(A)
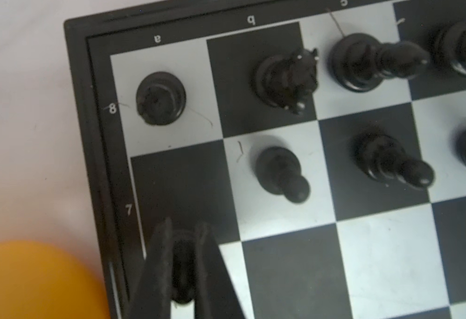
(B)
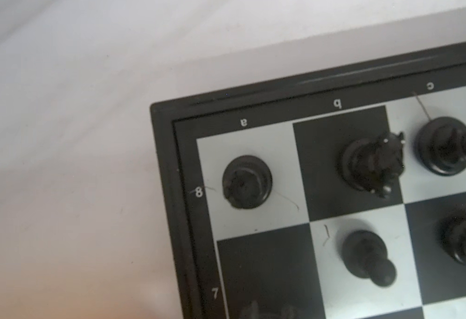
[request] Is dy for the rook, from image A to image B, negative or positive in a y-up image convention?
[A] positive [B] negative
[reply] B
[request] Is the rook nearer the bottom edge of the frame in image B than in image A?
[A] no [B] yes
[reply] B
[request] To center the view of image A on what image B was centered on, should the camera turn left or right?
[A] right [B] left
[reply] B
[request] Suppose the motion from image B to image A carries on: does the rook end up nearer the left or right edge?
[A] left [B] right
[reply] A
